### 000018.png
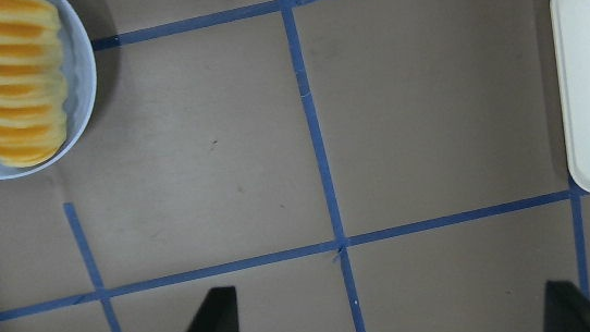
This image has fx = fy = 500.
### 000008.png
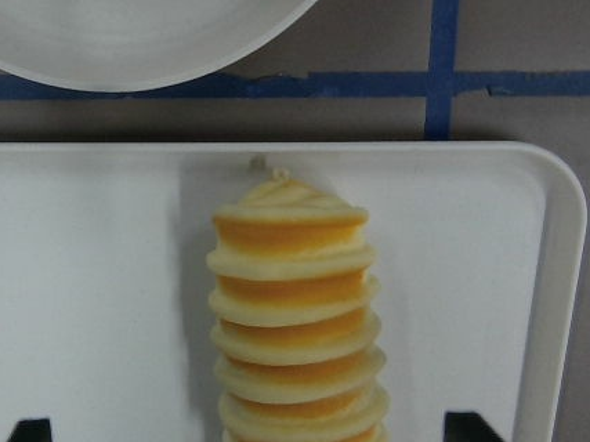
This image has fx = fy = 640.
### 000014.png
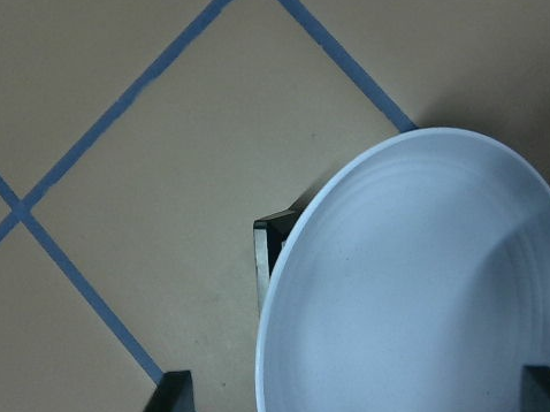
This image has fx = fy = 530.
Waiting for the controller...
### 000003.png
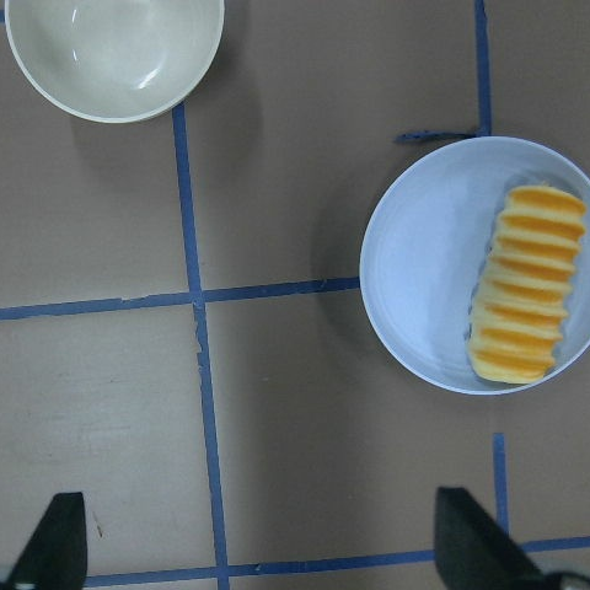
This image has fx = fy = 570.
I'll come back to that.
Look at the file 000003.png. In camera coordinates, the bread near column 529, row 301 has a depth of 43.5 cm.
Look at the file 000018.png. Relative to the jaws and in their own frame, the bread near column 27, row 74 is 27.8 cm left, 6.6 cm up and 25.9 cm forward.
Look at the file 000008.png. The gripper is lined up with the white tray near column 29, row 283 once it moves 8.4 cm left and 1.1 cm up.
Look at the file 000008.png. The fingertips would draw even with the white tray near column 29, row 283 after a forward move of 11.7 cm.
